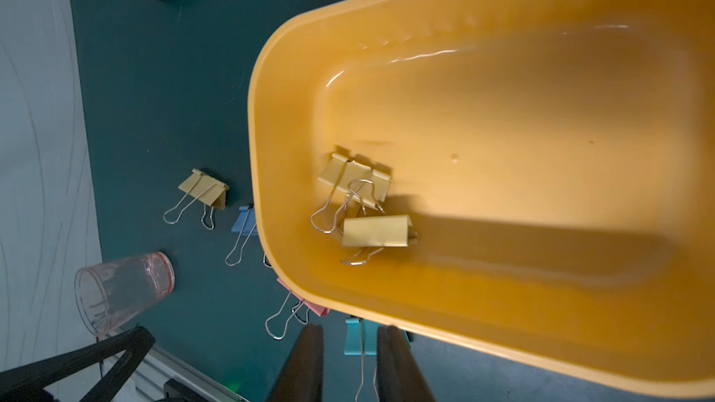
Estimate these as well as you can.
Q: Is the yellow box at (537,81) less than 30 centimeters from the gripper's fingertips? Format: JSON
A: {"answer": true}
